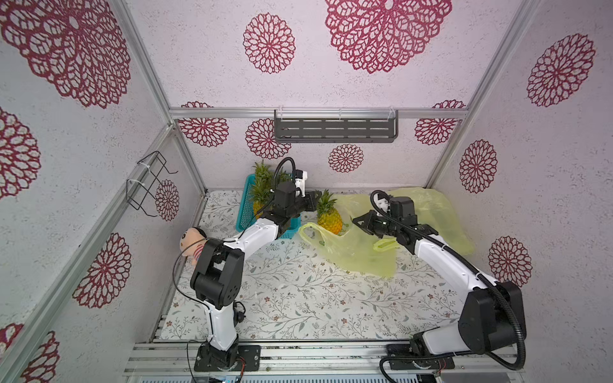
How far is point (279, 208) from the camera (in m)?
0.722
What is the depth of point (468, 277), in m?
0.475
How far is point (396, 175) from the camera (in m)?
1.221
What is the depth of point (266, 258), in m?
0.989
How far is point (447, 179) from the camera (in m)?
1.143
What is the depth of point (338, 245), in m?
0.849
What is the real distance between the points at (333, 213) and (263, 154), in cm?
45.7
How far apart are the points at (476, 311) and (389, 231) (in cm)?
31.3
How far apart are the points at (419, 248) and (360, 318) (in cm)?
38.3
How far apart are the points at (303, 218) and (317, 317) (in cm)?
45.0
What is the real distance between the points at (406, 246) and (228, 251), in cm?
46.0
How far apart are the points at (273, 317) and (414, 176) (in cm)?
97.2
